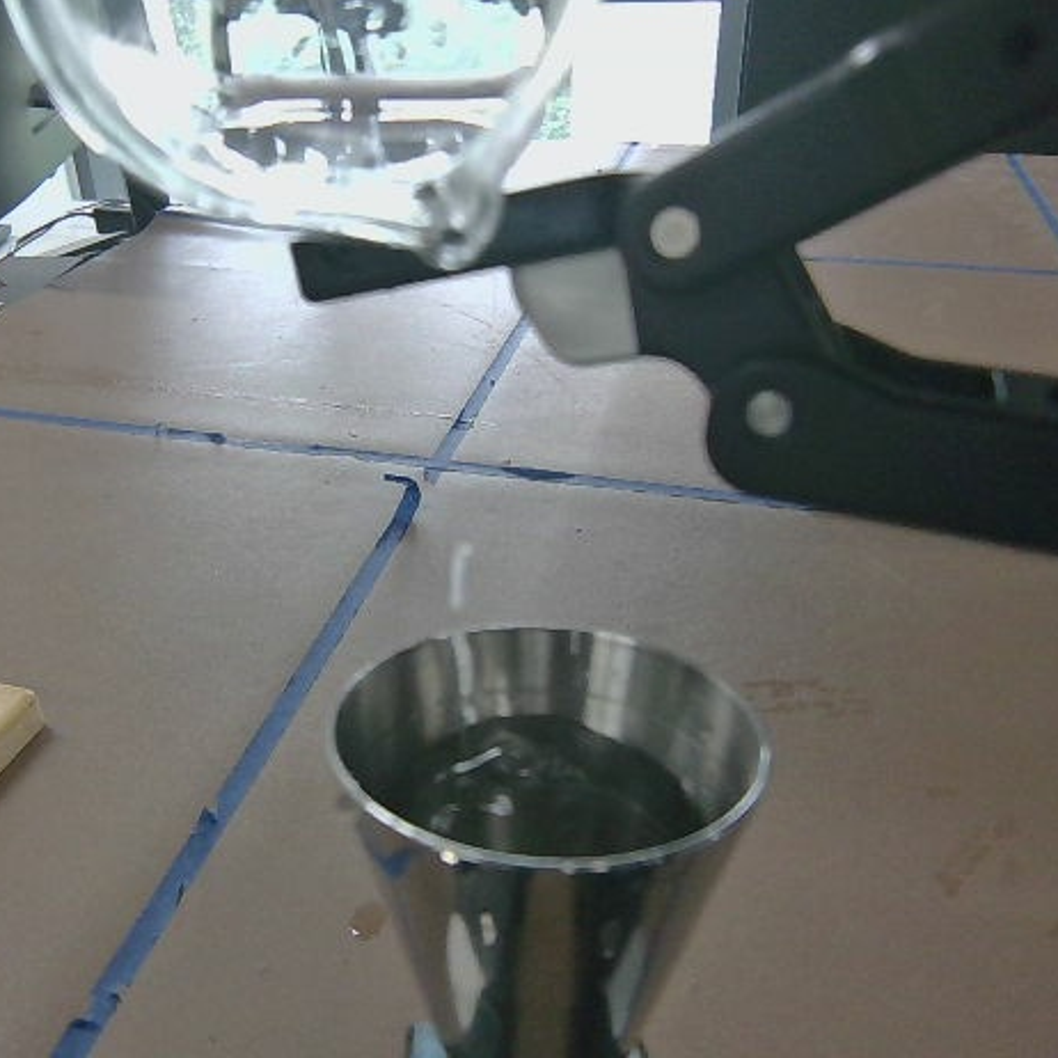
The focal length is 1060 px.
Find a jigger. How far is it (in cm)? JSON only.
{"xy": [555, 784], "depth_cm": 13.2}
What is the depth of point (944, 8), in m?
0.090
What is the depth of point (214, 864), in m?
0.355
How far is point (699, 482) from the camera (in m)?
0.562
